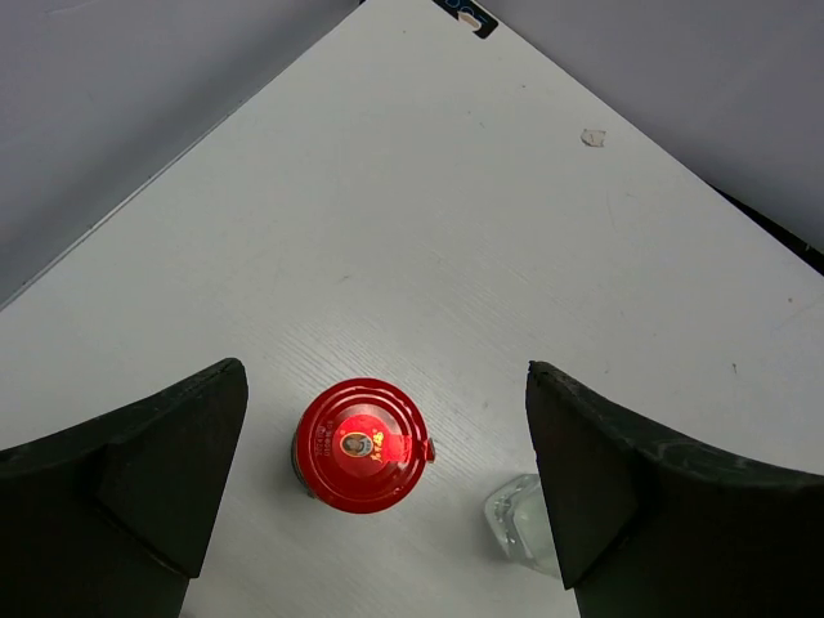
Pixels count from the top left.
**Does the TCP fall short of the red-capped brown jar after 1 cm along its heading? Answer yes or no.**
yes

**Looking at the image, how far left or right of the fingertips is the red-capped brown jar (cm)?**
1.4 cm left.

